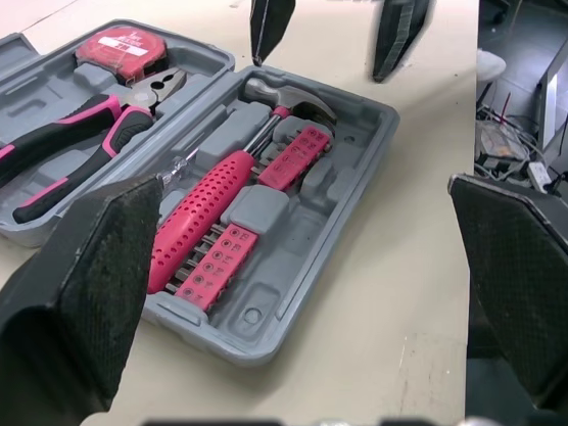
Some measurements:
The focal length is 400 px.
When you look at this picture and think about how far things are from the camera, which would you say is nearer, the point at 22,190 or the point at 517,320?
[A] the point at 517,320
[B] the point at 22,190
[A] the point at 517,320
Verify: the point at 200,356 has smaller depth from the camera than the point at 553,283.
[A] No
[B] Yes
[A] No
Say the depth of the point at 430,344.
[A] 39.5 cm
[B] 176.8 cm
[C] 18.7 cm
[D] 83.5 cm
[C] 18.7 cm
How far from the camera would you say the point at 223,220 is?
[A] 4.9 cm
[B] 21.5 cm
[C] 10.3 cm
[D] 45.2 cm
[B] 21.5 cm
